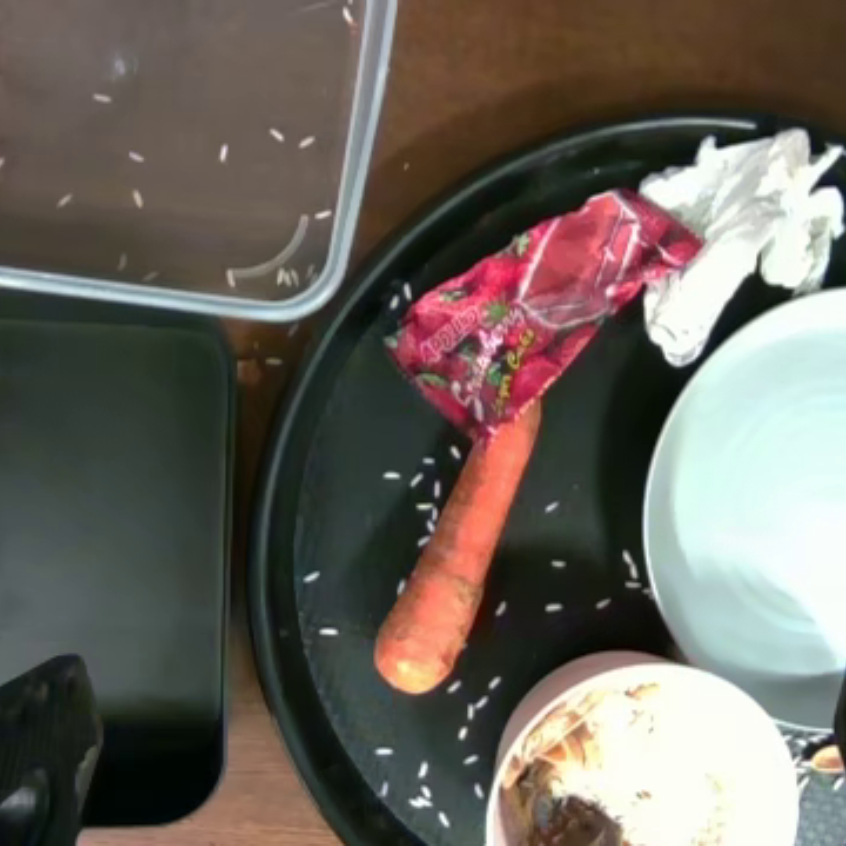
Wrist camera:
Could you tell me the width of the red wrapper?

4.9 cm

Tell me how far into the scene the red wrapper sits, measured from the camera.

30.1 cm

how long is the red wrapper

11.8 cm

